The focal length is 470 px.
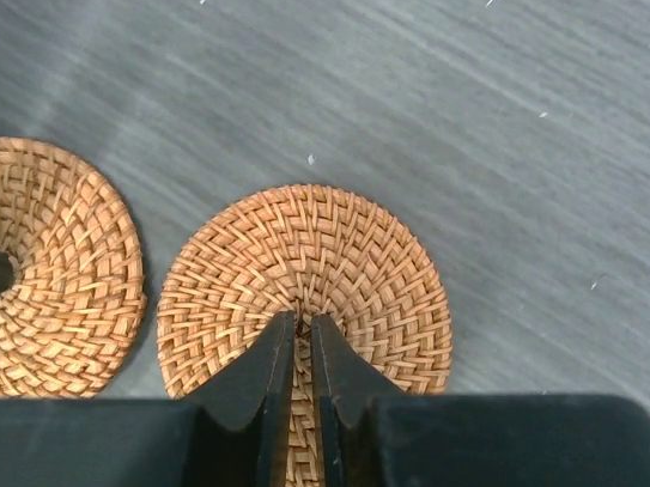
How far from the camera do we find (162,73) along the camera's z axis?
0.553 ft

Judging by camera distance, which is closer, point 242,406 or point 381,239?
point 242,406

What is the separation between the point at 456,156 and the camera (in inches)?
6.44

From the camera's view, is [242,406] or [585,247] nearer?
[242,406]

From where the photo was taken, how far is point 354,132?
16.5 centimetres

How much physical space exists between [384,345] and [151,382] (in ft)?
0.277

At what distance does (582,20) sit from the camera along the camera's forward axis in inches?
6.45

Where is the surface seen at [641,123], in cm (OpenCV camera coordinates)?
(10.6, -4.0, 16.2)

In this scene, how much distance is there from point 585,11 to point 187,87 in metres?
0.139

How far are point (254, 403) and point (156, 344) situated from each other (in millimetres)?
103

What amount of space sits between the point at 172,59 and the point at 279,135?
1.88 inches

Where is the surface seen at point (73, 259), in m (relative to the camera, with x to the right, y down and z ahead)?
(-0.085, 0.005, 0.155)

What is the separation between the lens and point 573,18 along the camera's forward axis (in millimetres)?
164

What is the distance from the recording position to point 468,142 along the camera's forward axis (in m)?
0.164

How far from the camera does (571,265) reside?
16.1 cm

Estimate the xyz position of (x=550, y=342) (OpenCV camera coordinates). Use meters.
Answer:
(0.076, 0.034, 0.160)

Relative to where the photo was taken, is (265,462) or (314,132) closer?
(265,462)

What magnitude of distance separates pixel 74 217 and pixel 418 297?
0.119m

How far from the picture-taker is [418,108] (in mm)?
165

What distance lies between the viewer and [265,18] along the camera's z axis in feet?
0.551

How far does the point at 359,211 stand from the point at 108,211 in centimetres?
8.6
